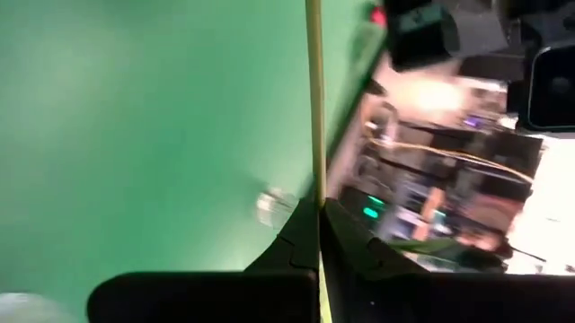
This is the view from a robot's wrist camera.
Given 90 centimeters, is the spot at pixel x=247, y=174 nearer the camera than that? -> yes
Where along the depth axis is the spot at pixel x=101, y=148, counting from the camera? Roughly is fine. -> Estimated at 26 centimeters.
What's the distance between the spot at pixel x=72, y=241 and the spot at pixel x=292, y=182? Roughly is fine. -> Just about 36 centimeters.
